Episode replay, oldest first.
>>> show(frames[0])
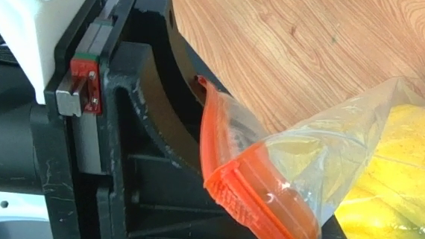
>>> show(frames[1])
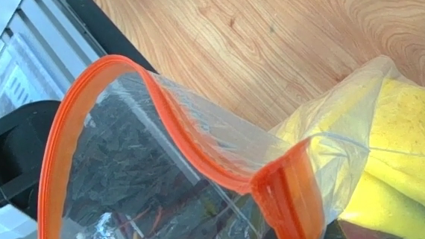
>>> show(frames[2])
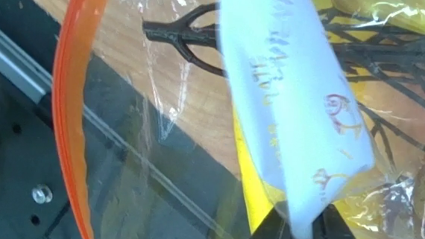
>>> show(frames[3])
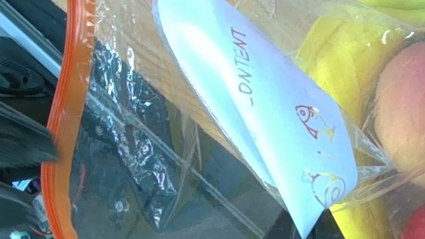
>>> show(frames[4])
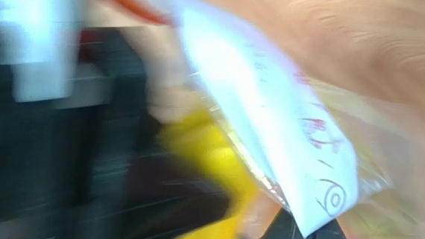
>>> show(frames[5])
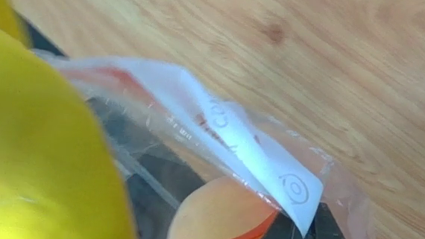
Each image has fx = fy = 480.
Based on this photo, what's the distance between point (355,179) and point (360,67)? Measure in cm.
approx. 6.9 cm
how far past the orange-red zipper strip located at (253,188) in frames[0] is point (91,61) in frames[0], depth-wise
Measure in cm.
approx. 5.6 cm
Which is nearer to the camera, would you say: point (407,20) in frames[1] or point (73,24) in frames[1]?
point (407,20) in frames[1]
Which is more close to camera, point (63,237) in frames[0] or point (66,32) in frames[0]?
point (66,32) in frames[0]
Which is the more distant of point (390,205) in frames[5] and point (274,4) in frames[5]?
point (274,4) in frames[5]
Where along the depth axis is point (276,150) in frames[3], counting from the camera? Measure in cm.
approx. 11.3 cm
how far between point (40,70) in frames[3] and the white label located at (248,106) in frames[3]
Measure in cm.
approx. 35.0 cm
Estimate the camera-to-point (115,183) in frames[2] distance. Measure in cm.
approx. 30.4 cm
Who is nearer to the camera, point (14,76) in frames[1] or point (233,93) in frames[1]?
point (233,93) in frames[1]
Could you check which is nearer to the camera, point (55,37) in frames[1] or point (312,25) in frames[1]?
point (312,25) in frames[1]
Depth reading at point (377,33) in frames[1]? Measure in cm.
approx. 36.8 cm
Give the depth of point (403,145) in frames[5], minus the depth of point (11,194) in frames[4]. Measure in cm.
11.7 cm
